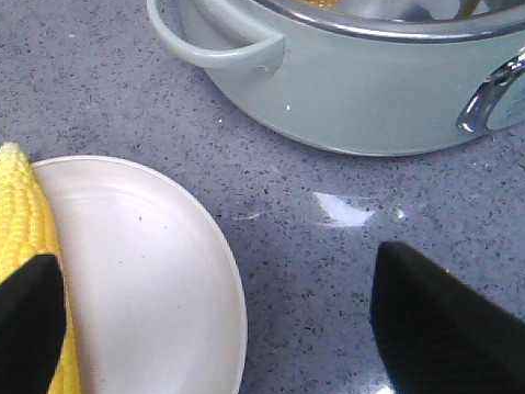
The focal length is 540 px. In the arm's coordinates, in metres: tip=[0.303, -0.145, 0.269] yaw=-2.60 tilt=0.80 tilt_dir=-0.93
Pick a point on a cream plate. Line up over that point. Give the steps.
Cream plate: pixel (164, 280)
Going straight down, the gripper lands at: (239, 343)
Offset right in the picture ≈ -0.044 m
Offset up in the picture ≈ 0.036 m
Picture right, in the arm's axes = (cos(yaw), sin(yaw)) = (cos(-2.60), sin(-2.60)) = (-0.857, -0.516)
Picture up, in the arm's axes = (-sin(yaw), cos(yaw)) = (0.516, -0.857)
Move = offset right * picture right + offset up * picture up = -0.044 * (-0.857, -0.516) + 0.036 * (0.516, -0.857) = (0.056, -0.008) m
New position = tip + move = (0.303, -0.145) + (0.056, -0.008) = (0.359, -0.153) m
Distance to move = sqrt(0.056^2 + (-0.008)^2) = 0.057 m
Lined up before moving (within 0.02 m)? 0.057 >= 0.02, so no
